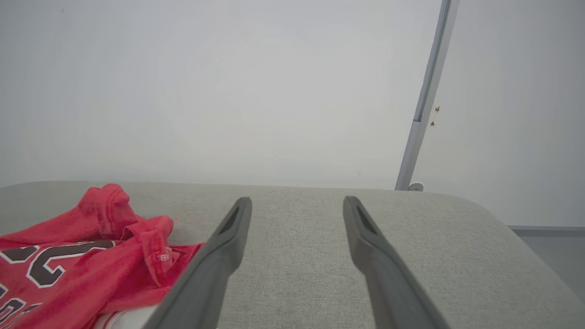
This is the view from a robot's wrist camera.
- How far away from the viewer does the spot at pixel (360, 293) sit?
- 26.2cm
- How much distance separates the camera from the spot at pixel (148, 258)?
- 23.3cm
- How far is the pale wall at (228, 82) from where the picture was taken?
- 52.1cm
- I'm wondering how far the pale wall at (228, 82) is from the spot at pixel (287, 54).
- 14.7cm
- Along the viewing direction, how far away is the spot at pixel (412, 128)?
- 59.9cm
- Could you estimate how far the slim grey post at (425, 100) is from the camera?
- 57.1cm
